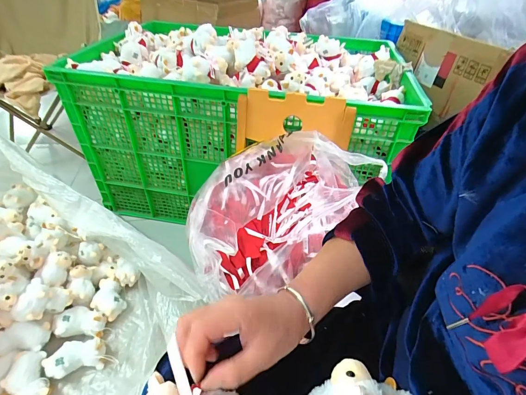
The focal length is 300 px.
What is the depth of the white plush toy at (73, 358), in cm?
73.4
